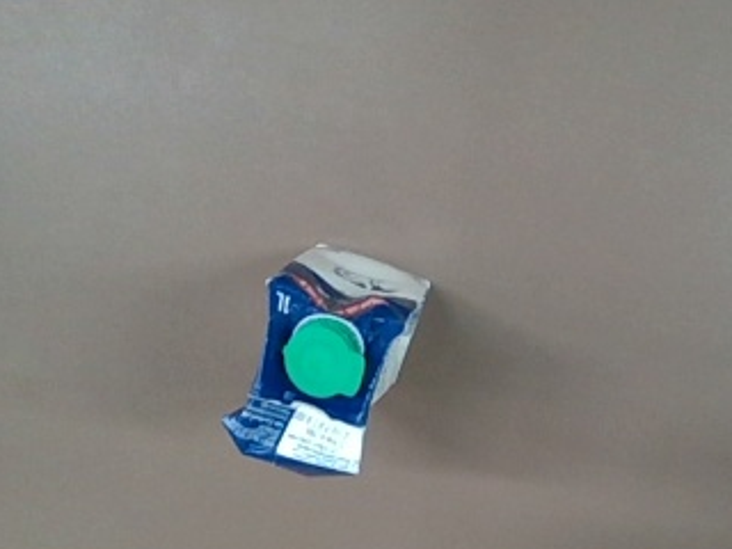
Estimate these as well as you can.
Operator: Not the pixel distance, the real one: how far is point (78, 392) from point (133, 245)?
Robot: 10.3 centimeters.
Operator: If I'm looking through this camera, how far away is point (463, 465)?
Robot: 56.4 centimeters.
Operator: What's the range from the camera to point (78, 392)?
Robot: 58.6 centimeters.
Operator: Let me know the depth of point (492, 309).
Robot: 55.4 centimeters.
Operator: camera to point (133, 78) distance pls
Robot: 56.5 centimeters.
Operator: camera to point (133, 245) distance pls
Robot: 57.4 centimeters.
